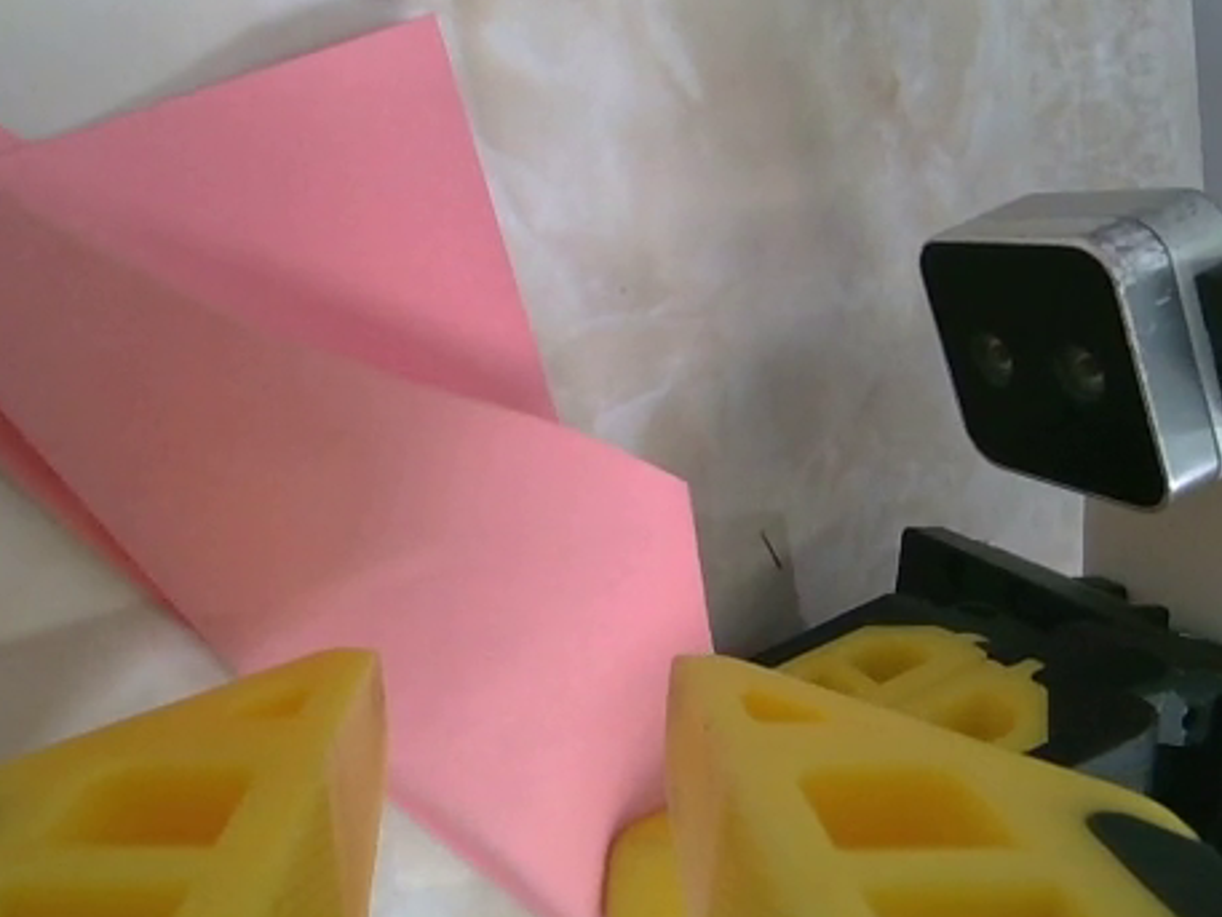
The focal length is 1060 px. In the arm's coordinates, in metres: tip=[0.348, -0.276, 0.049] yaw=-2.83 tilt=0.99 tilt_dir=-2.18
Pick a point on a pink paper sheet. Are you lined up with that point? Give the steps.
Pink paper sheet: at (220, 316)
Going straight down, the gripper lands at: (329, 654)
Gap right in the picture ≈ -0.014 m
Gap up in the picture ≈ 0.035 m
Picture right, in the arm's axes = (cos(yaw), sin(yaw)) = (cos(-2.83), sin(-2.83)) = (-0.952, -0.307)
Picture up, in the arm's axes = (-sin(yaw), cos(yaw)) = (0.307, -0.952)
Move = gap right * picture right + gap up * picture up = -0.014 * (-0.952, -0.307) + 0.035 * (0.307, -0.952) = (0.024, -0.029) m
New position = tip + move = (0.348, -0.276) + (0.024, -0.029) = (0.372, -0.305) m
Distance to move = sqrt(0.024^2 + (-0.029)^2) = 0.038 m
Lined up (within 0.02 m)? 0.038 >= 0.02, so no
